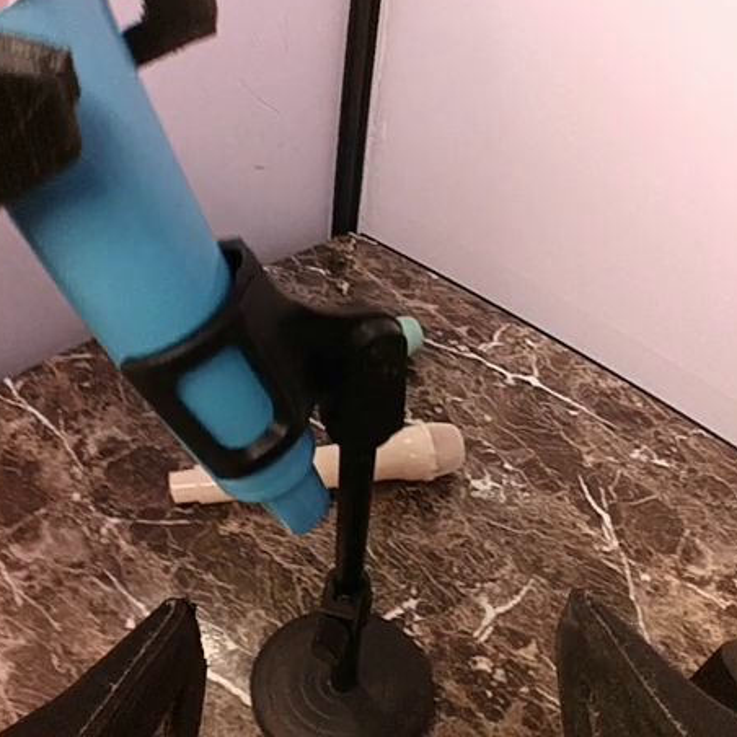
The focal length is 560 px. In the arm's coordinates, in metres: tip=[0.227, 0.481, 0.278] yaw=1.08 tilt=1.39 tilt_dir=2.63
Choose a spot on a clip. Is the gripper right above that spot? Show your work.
Clip: at (300, 354)
Spot straight below the gripper: below the picture
Error right in the picture ≈ -0.022 m
Error up in the picture ≈ 0.067 m
Picture right, in the arm's axes = (cos(yaw), sin(yaw)) = (cos(1.08), sin(1.08)) = (0.471, 0.882)
Picture up, in the arm's axes = (-sin(yaw), cos(yaw)) = (-0.882, 0.471)
Move = error right · picture right + error up · picture up = -0.022 · (0.471, 0.882) + 0.067 · (-0.882, 0.471) = (-0.069, 0.012) m
New position = tip + move = (0.227, 0.481) + (-0.069, 0.012) = (0.158, 0.493) m
Length of the move = √((-0.069)² + 0.012²) = 0.070 m
Lined up (within 0.02 m)? 0.070 ≥ 0.02, so no
